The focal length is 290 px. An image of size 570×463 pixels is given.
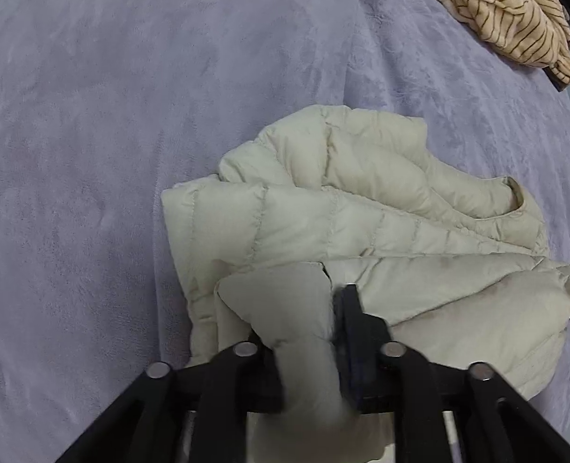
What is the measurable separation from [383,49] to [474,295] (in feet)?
0.857

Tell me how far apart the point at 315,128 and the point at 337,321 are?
125 mm

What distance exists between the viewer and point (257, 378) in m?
0.081

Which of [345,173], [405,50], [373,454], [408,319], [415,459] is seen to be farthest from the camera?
[405,50]

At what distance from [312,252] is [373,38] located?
247 millimetres

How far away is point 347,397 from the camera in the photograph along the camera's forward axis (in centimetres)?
8.0

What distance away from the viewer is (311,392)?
0.082 meters

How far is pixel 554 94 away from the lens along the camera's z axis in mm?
391

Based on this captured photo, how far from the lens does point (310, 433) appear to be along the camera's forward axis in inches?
3.03

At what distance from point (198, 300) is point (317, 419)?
0.108 meters

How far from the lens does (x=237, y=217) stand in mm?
163

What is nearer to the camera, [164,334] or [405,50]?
[164,334]

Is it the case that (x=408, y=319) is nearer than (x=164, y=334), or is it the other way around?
(x=408, y=319)

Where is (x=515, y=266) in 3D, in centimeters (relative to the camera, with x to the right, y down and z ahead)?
(16.6, 2.8, 16.0)

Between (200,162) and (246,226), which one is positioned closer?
(246,226)

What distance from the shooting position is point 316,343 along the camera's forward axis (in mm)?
94

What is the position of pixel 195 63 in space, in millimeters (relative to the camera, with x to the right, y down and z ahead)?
(-75, -130, 193)

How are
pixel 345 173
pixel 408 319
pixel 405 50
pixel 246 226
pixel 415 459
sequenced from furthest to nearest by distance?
pixel 405 50
pixel 345 173
pixel 246 226
pixel 408 319
pixel 415 459

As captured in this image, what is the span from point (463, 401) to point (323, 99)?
8.88 inches

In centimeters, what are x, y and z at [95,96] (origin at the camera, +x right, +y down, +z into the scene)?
(-15.0, -10.0, 17.0)

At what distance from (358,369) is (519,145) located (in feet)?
1.428

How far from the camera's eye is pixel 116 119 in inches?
6.93

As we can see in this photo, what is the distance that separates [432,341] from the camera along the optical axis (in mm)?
120
